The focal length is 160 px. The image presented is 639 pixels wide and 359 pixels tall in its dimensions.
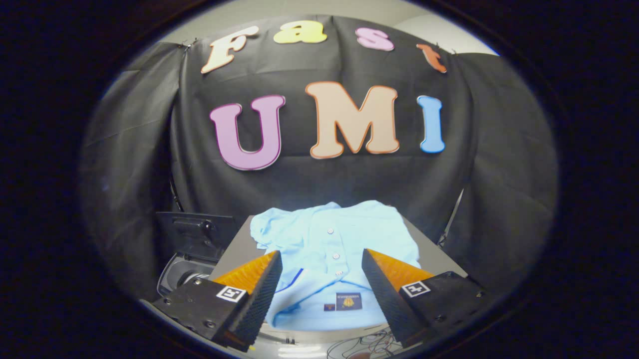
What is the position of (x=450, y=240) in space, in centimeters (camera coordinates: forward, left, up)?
(88.8, -94.4, -46.4)

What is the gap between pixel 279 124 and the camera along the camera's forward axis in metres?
0.52

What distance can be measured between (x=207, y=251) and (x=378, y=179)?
2.377 ft

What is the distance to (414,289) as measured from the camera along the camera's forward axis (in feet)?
0.20

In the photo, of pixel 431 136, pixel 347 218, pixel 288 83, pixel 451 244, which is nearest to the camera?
pixel 347 218

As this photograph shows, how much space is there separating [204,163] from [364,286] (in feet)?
2.35

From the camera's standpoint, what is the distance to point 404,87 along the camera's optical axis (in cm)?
51.6

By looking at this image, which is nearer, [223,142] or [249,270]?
[249,270]

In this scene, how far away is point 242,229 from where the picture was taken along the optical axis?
31.6 centimetres

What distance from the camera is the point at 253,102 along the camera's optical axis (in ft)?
1.56

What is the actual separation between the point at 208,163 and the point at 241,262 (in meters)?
0.54

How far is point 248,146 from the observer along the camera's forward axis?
1.771 feet

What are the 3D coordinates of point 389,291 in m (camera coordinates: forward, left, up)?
(0.072, -0.039, -0.072)

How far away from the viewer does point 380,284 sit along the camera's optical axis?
0.288ft

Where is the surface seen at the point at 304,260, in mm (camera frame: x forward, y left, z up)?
(203, 27, -117)

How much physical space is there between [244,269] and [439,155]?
2.867 feet

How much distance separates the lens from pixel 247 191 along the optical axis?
23.60 inches

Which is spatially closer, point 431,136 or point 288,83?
point 288,83

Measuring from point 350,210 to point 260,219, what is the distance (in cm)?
18.2

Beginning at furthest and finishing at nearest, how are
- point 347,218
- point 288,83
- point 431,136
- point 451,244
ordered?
point 451,244, point 431,136, point 288,83, point 347,218

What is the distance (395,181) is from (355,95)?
43.8 centimetres

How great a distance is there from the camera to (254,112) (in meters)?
0.49

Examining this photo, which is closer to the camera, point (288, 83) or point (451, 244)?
point (288, 83)
